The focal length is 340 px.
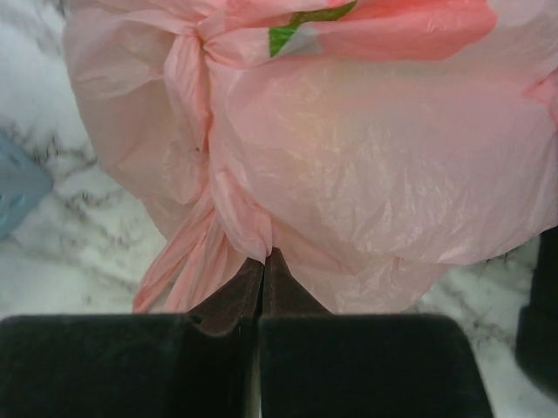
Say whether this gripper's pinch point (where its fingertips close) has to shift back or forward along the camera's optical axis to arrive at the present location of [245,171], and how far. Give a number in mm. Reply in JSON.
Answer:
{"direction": "back", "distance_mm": 33}

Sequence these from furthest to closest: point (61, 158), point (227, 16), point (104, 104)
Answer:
point (61, 158) → point (104, 104) → point (227, 16)

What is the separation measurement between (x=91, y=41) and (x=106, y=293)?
0.486ft

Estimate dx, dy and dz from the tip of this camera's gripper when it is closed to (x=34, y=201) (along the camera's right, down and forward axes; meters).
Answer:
(-0.140, -0.025, 0.050)

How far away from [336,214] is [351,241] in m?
0.012

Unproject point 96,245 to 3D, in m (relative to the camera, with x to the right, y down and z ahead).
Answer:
(-0.114, 0.021, 0.209)

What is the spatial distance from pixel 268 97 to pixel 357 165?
0.126 ft

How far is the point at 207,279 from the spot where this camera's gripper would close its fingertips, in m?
0.030

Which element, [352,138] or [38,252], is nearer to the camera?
[352,138]

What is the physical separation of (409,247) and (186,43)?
10.3 cm

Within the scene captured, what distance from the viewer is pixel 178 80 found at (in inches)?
4.39

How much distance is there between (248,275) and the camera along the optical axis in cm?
10.9

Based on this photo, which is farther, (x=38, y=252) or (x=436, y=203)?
(x=38, y=252)

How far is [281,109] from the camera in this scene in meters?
0.116

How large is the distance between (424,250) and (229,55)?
9.5 centimetres

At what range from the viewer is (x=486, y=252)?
0.436 ft

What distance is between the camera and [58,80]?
0.676ft

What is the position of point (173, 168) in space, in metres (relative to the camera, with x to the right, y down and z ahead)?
(-0.046, -0.018, 0.146)

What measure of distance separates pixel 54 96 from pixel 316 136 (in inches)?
7.10

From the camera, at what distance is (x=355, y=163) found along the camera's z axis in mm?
119

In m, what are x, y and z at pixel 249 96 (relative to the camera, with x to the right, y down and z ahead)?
(-0.010, -0.038, 0.113)

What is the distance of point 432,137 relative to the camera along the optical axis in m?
0.124

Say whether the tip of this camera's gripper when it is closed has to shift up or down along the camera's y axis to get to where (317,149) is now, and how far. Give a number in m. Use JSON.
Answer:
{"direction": "up", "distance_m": 0.041}

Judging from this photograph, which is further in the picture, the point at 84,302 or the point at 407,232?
the point at 84,302

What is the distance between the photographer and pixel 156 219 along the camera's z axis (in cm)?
18.5

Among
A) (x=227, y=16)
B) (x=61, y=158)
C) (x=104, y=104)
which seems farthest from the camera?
(x=61, y=158)

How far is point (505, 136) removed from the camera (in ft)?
0.419
